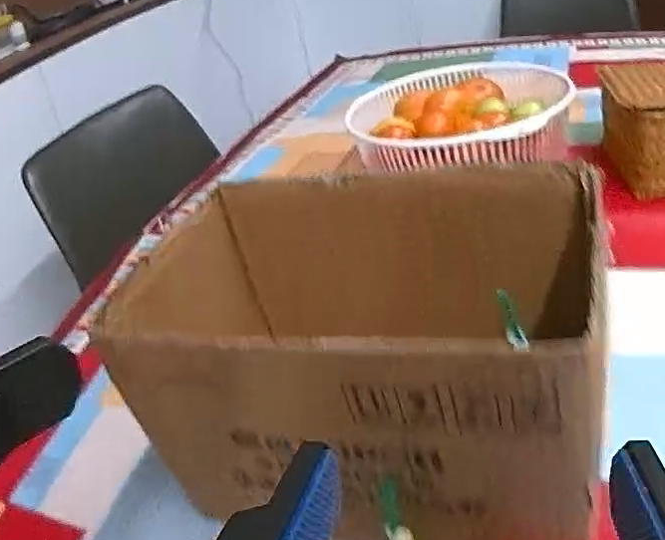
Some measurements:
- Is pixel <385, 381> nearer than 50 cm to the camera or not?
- Yes.
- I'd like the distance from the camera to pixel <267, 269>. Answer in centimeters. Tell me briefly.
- Roughly 40.8 cm.
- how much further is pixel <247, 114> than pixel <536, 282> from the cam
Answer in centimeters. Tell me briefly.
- Something like 148.9 cm.
